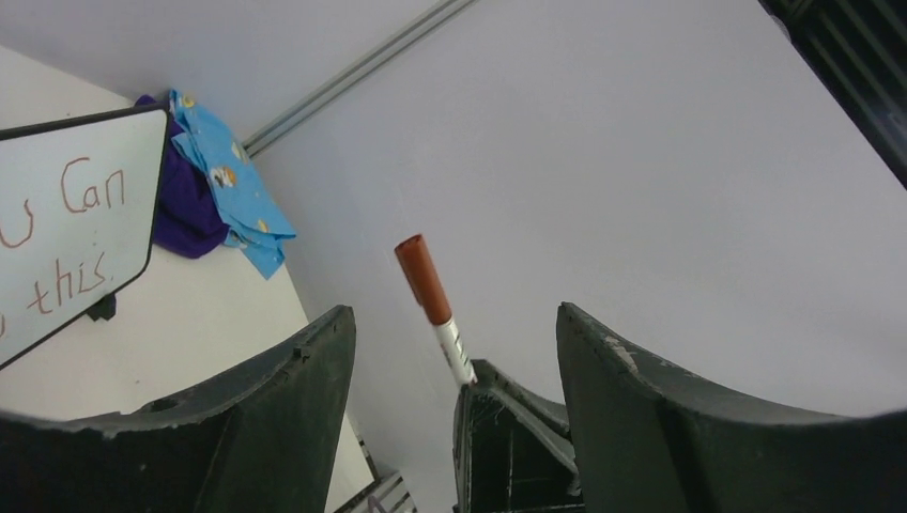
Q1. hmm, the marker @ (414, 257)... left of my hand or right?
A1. left

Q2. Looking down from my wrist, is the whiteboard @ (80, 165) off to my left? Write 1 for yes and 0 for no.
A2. 1

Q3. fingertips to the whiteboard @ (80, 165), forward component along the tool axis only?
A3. around 22.1 centimetres

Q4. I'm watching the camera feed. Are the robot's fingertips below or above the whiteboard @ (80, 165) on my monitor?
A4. below

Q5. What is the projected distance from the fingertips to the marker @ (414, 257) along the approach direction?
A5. around 3.1 centimetres

